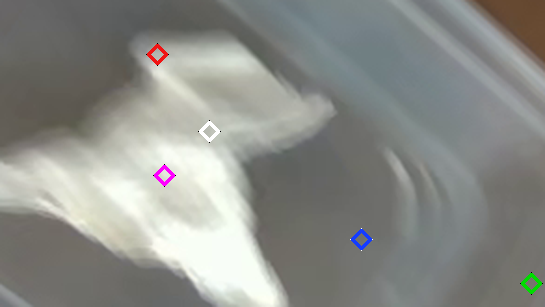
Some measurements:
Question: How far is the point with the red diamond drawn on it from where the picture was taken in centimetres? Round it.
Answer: approx. 29 centimetres

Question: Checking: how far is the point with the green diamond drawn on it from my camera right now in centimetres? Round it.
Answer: approx. 32 centimetres

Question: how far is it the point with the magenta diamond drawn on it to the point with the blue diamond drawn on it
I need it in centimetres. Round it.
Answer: approx. 10 centimetres

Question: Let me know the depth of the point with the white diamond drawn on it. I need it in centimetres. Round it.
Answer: approx. 29 centimetres

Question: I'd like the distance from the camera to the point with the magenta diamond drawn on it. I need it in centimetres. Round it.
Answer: approx. 26 centimetres

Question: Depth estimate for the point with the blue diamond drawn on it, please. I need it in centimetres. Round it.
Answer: approx. 30 centimetres

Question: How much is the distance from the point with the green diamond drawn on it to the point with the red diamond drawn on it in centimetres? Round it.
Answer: approx. 23 centimetres

